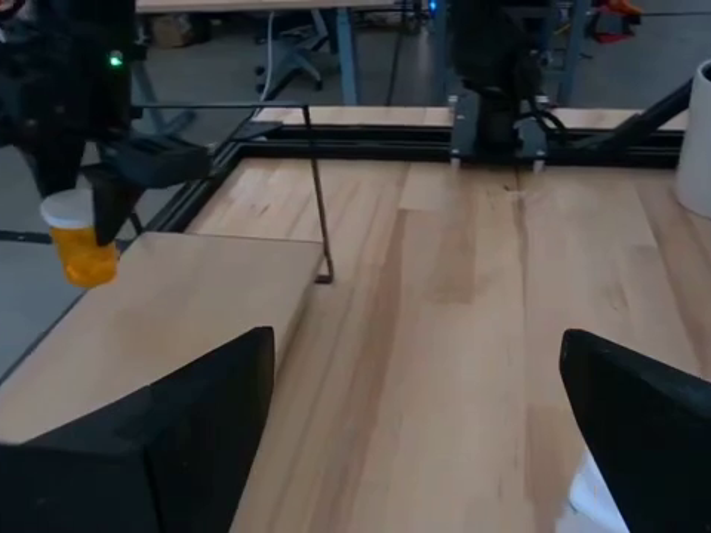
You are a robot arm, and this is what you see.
Straight-line distance, gripper fingertips to the white round cap @ column 65, row 208?
=> That's about 0.339 m.
